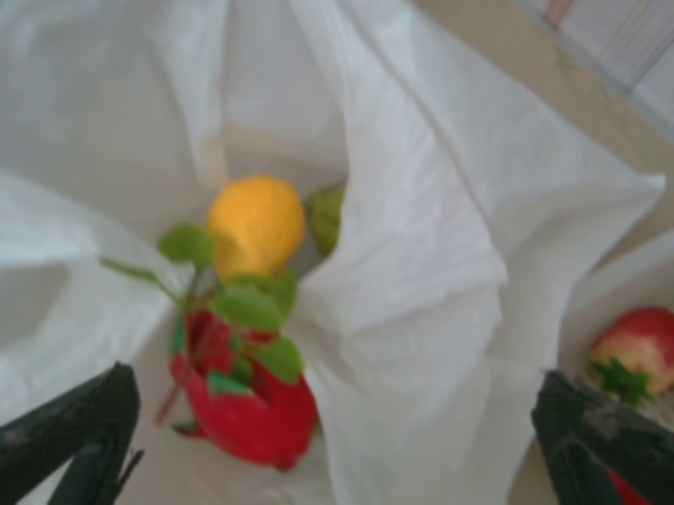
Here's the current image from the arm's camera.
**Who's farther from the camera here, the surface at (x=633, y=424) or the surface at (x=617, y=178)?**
the surface at (x=617, y=178)

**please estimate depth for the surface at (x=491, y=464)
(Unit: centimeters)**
19.5 centimeters

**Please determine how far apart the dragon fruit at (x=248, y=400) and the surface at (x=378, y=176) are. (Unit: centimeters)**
13.0 centimeters

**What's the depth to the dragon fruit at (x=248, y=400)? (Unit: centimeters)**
21.1 centimeters

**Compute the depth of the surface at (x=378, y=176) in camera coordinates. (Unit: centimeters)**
17.5 centimeters

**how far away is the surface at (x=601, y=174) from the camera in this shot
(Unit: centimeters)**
22.8 centimeters

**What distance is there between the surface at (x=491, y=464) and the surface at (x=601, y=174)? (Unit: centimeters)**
16.5 centimeters

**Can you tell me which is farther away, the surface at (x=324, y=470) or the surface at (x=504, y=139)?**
the surface at (x=324, y=470)

